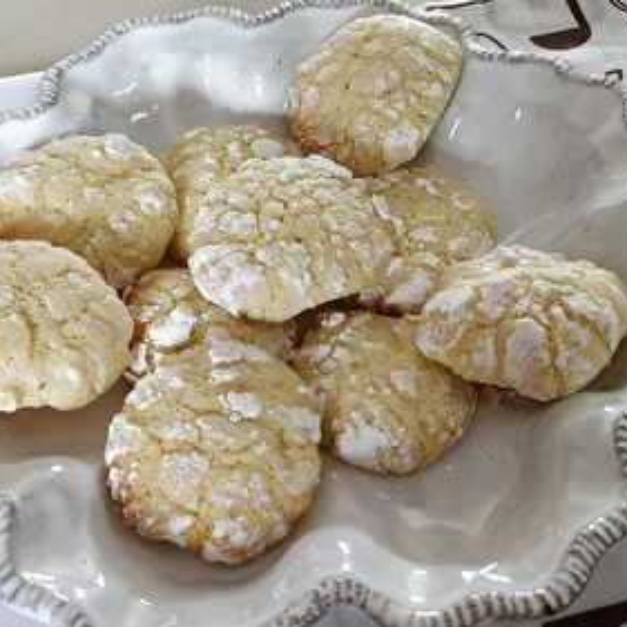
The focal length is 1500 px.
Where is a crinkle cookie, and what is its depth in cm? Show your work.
Pixel: (215, 451)
Edge pixels: (150, 536), (282, 364)
Size in pixels = √((282 − 150)² + (536 − 364)²) = 217 px
True size ≈ 5.8 cm
Distance = focal length × true size ÷ size in pixels = 1500 × 5.8 ÷ 217 = 40.1 cm
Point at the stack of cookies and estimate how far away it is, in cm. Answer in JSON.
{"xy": [262, 297], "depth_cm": 42.1}
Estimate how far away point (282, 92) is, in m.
0.507
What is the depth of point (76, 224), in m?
0.447
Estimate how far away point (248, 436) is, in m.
0.401
